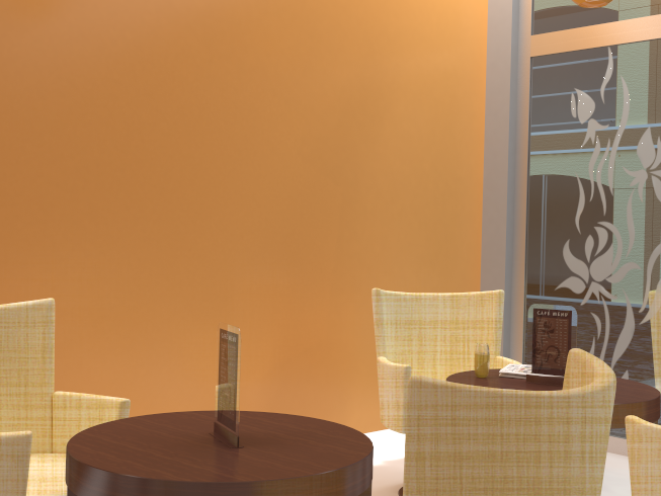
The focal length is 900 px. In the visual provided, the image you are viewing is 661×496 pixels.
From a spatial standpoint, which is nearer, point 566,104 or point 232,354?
point 232,354

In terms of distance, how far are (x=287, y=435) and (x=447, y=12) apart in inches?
152

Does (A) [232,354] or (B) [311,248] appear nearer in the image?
(A) [232,354]

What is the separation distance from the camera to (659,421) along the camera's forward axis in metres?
5.30

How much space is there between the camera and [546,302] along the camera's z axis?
5859 mm

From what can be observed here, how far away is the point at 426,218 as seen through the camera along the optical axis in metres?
5.73

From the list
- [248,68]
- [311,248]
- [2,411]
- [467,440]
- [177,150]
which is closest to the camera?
[467,440]

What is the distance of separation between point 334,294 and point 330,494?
114 inches

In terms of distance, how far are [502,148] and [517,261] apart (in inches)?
30.1

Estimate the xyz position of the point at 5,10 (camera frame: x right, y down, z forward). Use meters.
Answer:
(-1.38, -1.01, 3.79)

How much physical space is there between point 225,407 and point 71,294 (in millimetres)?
1670

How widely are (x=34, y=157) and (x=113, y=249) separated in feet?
1.85

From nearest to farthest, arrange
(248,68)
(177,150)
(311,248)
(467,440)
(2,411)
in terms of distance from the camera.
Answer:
(467,440) < (2,411) < (177,150) < (248,68) < (311,248)

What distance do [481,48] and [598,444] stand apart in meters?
4.55

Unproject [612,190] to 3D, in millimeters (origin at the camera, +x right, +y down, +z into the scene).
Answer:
(1736, -352, 5520)

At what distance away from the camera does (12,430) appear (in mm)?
3242

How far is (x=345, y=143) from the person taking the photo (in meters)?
5.21

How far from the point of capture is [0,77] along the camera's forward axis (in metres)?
3.78

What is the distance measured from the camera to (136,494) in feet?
7.26

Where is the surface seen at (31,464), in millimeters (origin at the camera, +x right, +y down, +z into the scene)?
(-1030, 745, 3109)

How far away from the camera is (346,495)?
7.79 ft

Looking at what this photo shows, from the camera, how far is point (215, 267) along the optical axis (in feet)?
15.1
